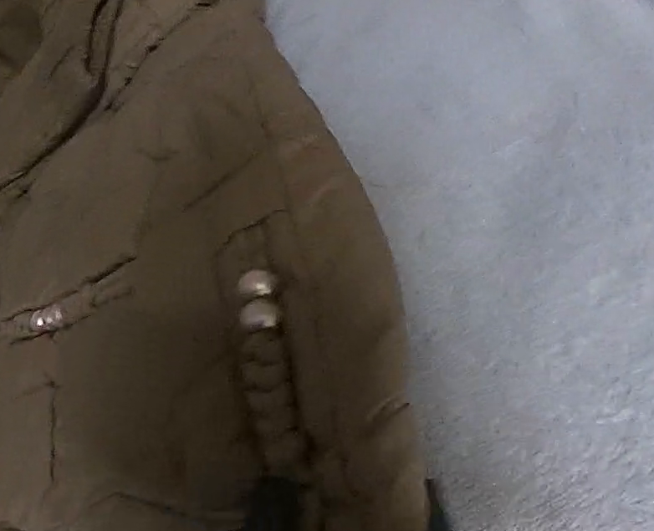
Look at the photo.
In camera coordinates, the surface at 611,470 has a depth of 99 millimetres.
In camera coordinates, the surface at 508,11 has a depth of 171 millimetres.
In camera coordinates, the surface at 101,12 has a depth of 303 millimetres.
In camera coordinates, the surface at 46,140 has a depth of 294 millimetres.
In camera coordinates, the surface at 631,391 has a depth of 102 millimetres.
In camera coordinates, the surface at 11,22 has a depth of 529 millimetres.
